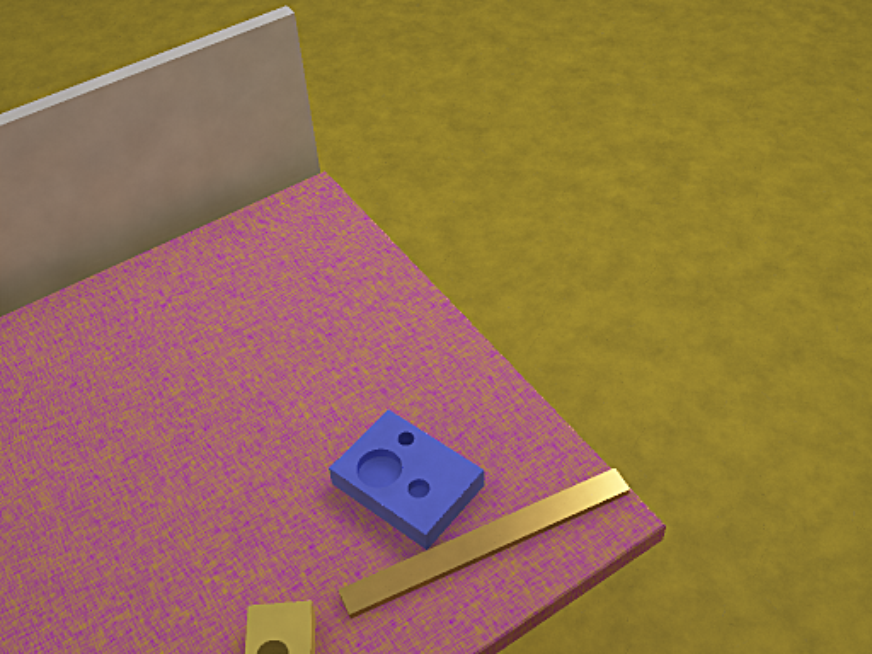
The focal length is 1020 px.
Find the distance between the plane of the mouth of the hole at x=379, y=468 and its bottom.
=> 0.013 metres
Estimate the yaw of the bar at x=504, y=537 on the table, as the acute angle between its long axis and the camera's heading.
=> 68°
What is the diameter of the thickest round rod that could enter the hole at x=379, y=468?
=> 0.045 metres
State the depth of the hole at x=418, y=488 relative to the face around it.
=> 0.011 metres
